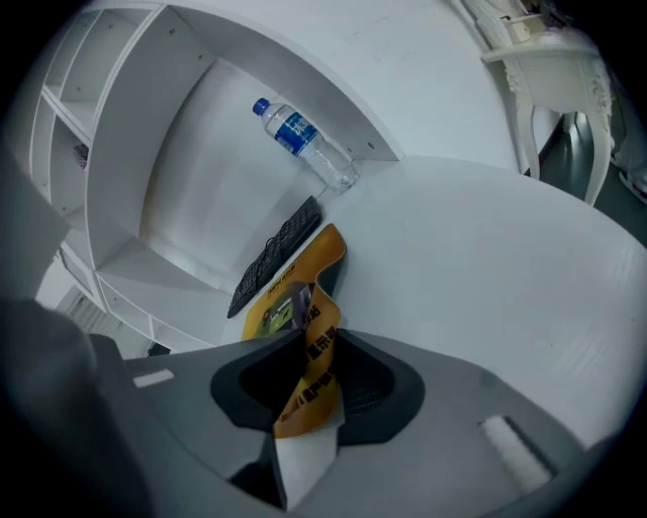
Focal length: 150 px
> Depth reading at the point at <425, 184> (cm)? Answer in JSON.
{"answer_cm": 13.6}
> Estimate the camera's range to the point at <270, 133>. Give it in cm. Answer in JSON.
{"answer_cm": 21.6}
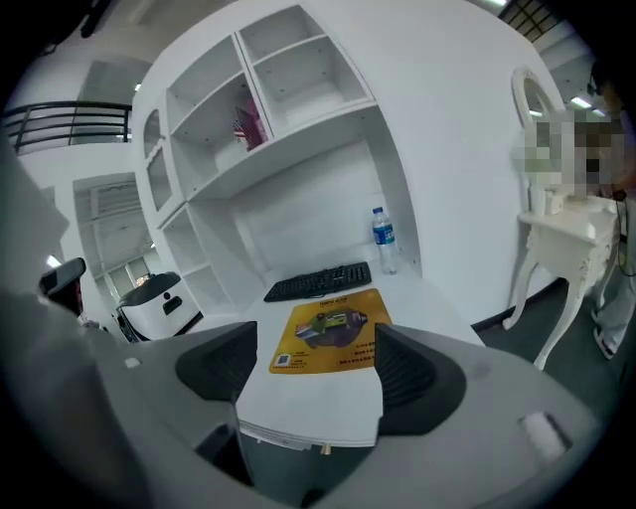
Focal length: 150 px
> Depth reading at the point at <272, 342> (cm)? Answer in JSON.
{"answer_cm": 36.9}
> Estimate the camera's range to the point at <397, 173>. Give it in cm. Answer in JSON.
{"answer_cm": 36.2}
